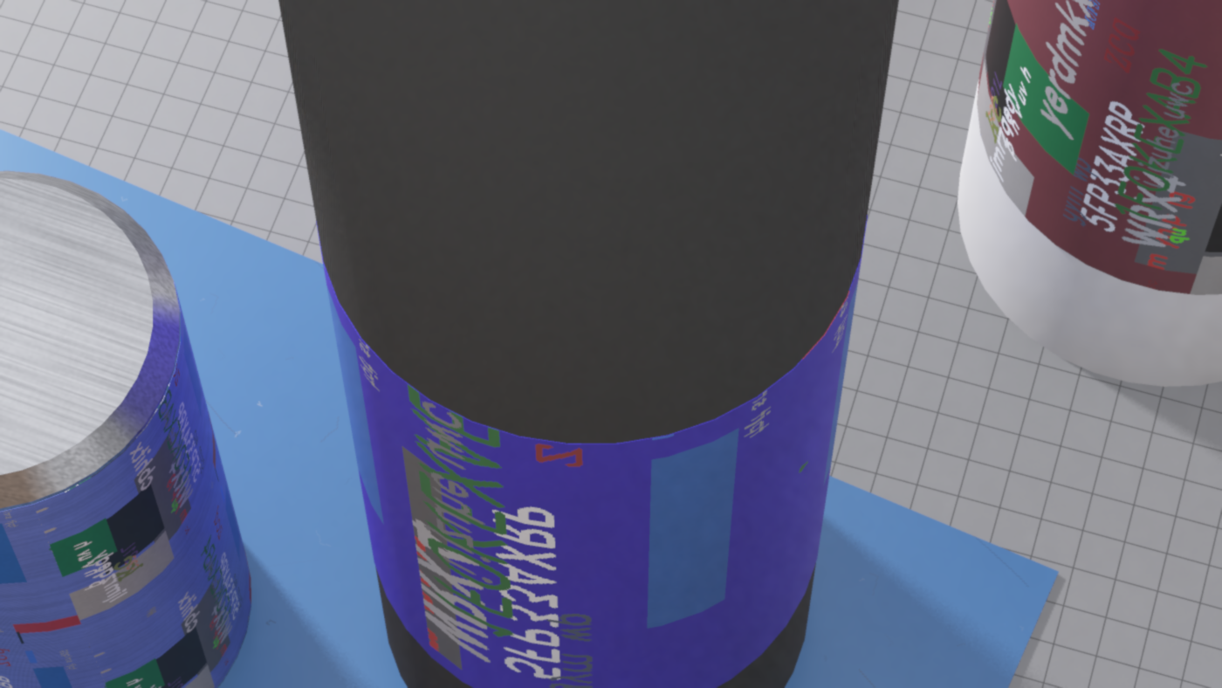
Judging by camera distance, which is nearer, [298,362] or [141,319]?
[141,319]

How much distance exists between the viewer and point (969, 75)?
67.0cm

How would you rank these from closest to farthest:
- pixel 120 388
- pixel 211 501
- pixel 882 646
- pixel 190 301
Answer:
pixel 120 388
pixel 211 501
pixel 882 646
pixel 190 301

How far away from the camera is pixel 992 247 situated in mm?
629

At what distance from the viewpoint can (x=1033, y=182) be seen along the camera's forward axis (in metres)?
0.59

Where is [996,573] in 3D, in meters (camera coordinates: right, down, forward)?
(0.080, 0.047, 0.610)

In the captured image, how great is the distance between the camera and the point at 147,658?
558mm

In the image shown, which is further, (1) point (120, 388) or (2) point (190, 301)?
(2) point (190, 301)

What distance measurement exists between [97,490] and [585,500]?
8.6cm

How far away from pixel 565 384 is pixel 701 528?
0.203ft

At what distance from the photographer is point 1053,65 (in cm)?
56.0

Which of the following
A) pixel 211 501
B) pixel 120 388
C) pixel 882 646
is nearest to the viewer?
pixel 120 388

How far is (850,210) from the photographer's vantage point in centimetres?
43.4

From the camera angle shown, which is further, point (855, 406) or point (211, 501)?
point (855, 406)

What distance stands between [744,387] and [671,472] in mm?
23

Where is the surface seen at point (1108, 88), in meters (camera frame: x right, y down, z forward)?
(0.093, -0.048, 0.549)

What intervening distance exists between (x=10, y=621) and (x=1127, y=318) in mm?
236

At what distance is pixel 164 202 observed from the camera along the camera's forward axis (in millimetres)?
653

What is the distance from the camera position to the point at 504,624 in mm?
520

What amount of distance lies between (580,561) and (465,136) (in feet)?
0.41

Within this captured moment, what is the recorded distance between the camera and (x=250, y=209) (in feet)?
2.14

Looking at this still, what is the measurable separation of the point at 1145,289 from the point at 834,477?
3.01 inches

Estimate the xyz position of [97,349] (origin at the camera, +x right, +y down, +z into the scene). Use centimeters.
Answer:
(-8.6, 0.1, 49.6)
